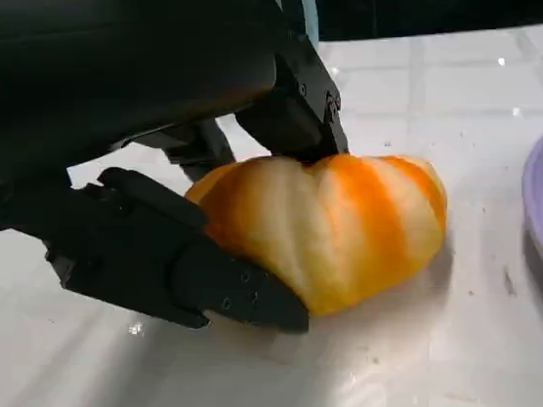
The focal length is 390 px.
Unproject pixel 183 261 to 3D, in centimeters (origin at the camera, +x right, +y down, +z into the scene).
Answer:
(-2.1, 1.4, 9.5)

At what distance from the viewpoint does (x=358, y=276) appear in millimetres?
131

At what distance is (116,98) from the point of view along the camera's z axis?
64 millimetres

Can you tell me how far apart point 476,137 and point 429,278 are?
0.118m

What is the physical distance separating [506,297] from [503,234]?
3.5 cm

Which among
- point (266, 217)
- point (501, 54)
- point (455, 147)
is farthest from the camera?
point (501, 54)

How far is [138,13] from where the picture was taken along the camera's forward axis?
66mm

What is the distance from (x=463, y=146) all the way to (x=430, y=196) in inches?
3.91

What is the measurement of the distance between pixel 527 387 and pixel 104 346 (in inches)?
5.99

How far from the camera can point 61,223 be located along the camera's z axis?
77mm

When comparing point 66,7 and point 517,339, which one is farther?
point 517,339

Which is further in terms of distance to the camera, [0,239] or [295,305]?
[0,239]

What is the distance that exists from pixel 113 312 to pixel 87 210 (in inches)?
4.20

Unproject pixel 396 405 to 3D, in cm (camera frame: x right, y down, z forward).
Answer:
(3.9, 6.3, 11.9)

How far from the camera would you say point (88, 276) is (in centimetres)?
8.1

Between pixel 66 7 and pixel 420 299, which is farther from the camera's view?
pixel 420 299

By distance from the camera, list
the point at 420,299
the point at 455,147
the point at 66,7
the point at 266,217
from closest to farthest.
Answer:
the point at 66,7, the point at 266,217, the point at 420,299, the point at 455,147

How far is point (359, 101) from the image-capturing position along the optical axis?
0.965 feet

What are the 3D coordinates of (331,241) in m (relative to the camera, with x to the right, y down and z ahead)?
(0.020, 0.013, 0.128)

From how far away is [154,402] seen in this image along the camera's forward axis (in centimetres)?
13.6

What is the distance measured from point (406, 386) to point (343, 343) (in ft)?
0.083

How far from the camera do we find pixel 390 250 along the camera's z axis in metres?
0.134

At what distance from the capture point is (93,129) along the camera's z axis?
0.064m
